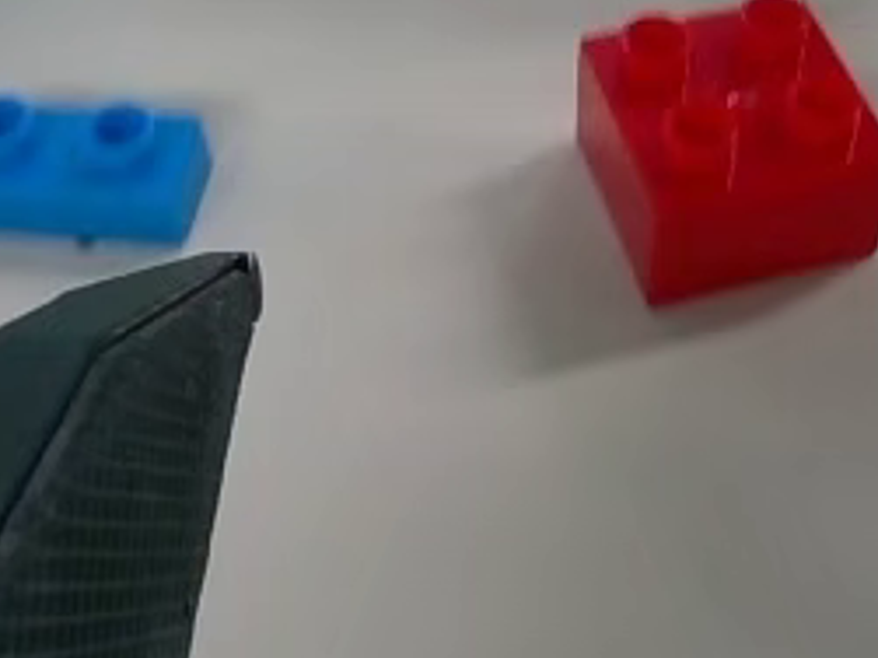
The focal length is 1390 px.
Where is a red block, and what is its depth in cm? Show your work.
Location: (743, 159)
Opposite edges: (708, 15), (767, 278)
Apparent size = √((767 − 708)² + (278 − 15)²) = 270 px
True size ≈ 3.6 cm
Distance from the camera = focal length × true size ÷ apparent size = 1390 × 3.6 ÷ 270 = 18.5 cm
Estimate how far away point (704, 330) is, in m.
0.18
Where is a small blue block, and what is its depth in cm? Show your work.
Location: (120, 169)
Opposite edges: (66, 235), (73, 109)
Apparent size = √((73 − 66)² + (235 − 109)²) = 126 px
True size ≈ 1.7 cm
Distance from the camera = focal length × true size ÷ apparent size = 1390 × 1.7 ÷ 126 = 18.8 cm
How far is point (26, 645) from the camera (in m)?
0.06
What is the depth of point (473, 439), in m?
0.17
